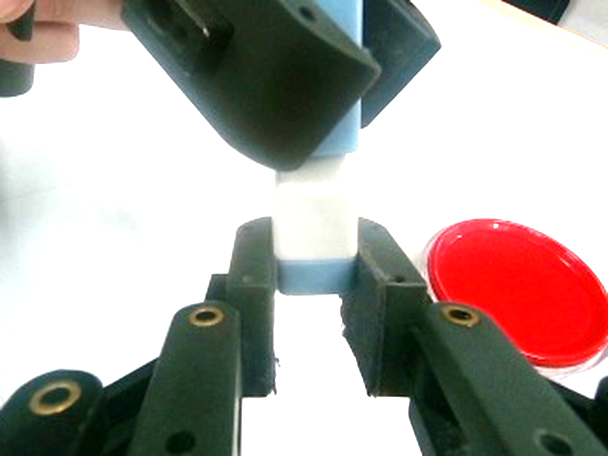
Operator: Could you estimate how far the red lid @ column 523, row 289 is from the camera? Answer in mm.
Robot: 186 millimeters
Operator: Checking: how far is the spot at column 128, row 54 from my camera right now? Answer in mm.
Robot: 320 millimeters
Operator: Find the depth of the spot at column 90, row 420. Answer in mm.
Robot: 50 millimeters
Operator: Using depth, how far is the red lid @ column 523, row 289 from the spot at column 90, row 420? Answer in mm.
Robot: 182 millimeters
